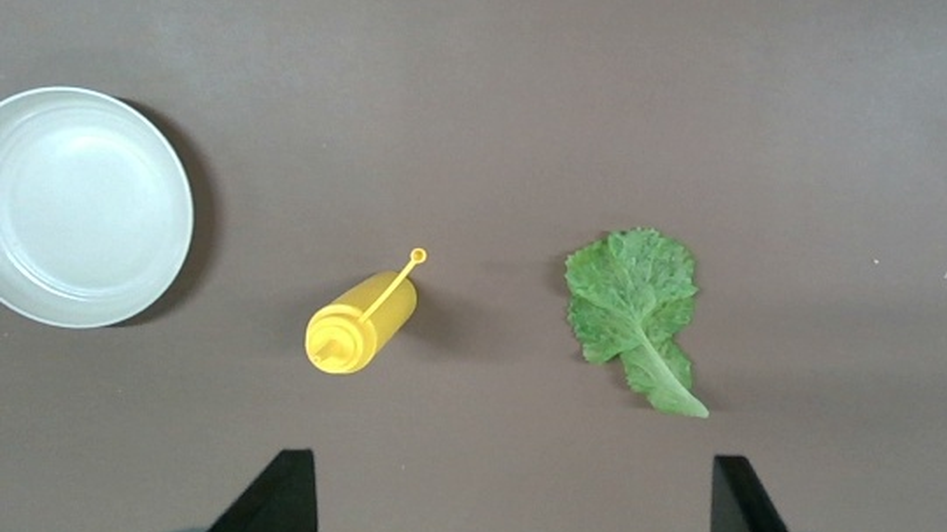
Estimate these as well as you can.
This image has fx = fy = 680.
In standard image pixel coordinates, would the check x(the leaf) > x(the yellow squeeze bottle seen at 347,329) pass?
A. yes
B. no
A
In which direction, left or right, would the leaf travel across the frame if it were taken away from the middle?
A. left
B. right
B
